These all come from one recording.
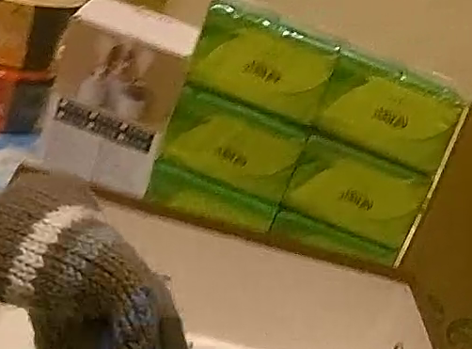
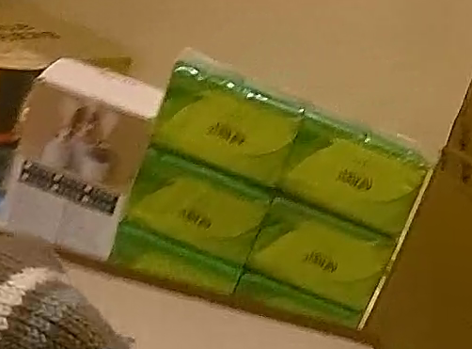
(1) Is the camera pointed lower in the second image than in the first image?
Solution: no
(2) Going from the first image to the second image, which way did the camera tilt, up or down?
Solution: up
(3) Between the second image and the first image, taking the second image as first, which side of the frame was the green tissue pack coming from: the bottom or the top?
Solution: the bottom
